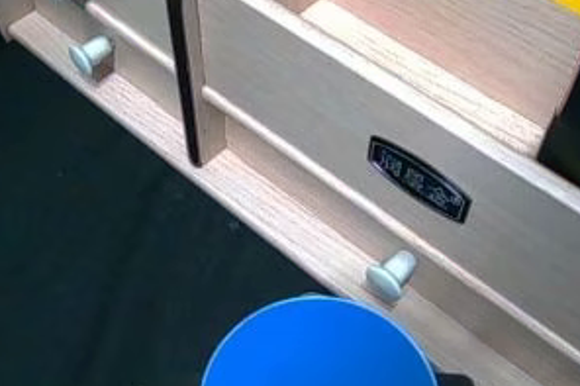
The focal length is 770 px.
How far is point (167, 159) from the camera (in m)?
0.276
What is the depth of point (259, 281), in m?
0.249
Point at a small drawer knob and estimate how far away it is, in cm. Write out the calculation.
Pixel: (390, 277)
Opposite edges: (373, 289), (415, 268)
Span in pixels = sqrt((415 - 373)^2 + (289 - 268)^2) = 47 px
Actual span: about 1.4 cm
Depth = focal length * actual span / span in pixels = 770 * 1.4 / 47 = 22.9 cm
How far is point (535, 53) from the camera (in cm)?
21.4
